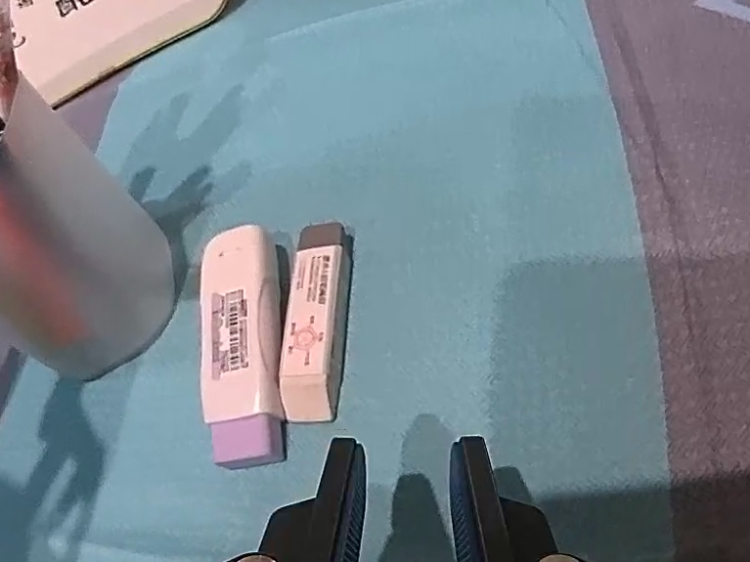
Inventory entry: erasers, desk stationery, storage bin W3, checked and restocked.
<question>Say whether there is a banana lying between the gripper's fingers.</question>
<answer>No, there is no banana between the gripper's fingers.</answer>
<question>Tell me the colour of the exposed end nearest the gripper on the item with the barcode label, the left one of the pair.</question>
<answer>It is light purple.</answer>
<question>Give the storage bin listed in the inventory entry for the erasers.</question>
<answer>Bin W3</answer>
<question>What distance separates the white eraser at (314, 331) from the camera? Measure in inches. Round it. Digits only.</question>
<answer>7</answer>
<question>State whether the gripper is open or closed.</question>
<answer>It is open.</answer>
